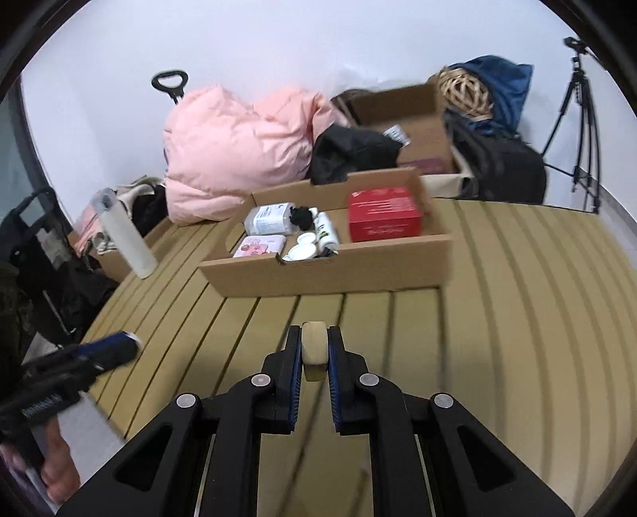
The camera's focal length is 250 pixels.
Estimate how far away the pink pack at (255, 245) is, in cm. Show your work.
Real size ≈ 7.6 cm
Opposite edges: (238, 247), (284, 243)
Size in the image = sqrt((284 - 238)^2 + (247 - 243)^2) = 46 px
Distance = focal length * real size / size in the image = 250 * 7.6 / 46 = 41.3 cm
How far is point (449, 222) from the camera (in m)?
0.342
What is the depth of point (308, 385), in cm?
21.8
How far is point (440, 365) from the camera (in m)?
0.195
